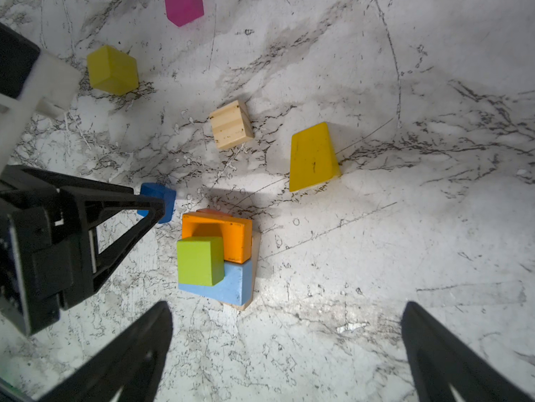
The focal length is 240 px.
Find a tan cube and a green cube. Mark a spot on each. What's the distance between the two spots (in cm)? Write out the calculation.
Tan cube: at (232, 129), depth ≈ 19.3 cm
Green cube: at (199, 249), depth ≈ 17.0 cm
Offset in the image plane ≈ 8.6 cm
Depth offset = 19.3 − 17.0 = 2.3 cm
Total distance = √(offset in the image plane² + depth offset²) = √(8.6² + 2.3²) = 8.9 cm
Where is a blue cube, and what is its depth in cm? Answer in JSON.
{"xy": [149, 187], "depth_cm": 22.5}
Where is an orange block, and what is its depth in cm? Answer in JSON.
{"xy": [199, 223], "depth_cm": 18.9}
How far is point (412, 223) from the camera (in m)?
0.162
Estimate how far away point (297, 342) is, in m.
0.193
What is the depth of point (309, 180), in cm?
14.6
